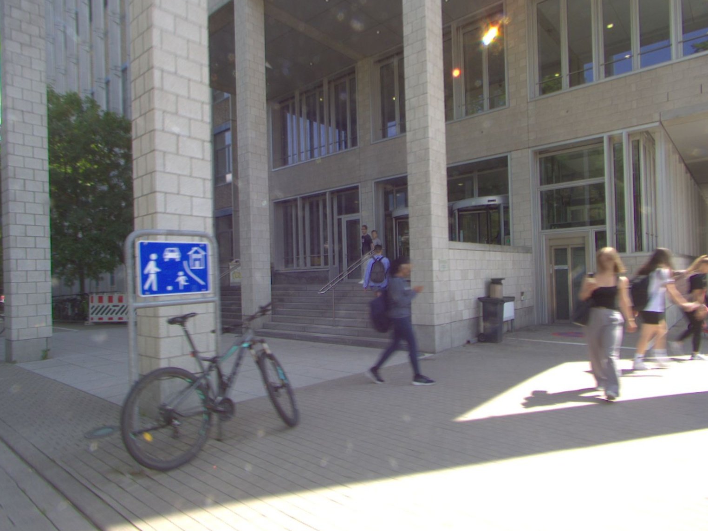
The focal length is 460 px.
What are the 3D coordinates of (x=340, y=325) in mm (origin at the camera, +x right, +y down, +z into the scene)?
(-344, 1377, 10898)

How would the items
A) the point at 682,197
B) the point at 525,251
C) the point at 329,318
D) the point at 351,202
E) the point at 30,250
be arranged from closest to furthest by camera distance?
the point at 30,250, the point at 329,318, the point at 525,251, the point at 682,197, the point at 351,202

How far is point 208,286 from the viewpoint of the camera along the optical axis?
12.7 ft

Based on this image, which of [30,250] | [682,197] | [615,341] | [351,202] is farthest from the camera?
[351,202]

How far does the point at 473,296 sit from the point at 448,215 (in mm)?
1905

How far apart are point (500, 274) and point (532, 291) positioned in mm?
2185

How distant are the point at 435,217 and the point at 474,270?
6.07ft

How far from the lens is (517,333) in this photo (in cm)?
1124

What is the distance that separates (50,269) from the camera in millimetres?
8329

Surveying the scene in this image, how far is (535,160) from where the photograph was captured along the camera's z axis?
43.1ft

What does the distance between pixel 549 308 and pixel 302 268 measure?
942 centimetres

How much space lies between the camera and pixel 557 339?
1014 cm

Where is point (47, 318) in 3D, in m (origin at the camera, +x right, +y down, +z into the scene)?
(-5.77, 0.96, 8.23)

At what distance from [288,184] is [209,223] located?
14.5 metres

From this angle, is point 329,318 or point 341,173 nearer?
point 329,318

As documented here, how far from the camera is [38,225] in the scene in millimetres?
8156

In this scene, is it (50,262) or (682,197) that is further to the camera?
(682,197)

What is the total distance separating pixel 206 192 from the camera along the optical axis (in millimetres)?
4824

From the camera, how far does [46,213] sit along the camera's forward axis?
27.1ft

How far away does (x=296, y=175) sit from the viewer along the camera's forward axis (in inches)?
734

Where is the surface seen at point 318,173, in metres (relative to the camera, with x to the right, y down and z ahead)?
(-1.40, -3.47, 17.89)

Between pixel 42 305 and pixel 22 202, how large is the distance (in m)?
1.85
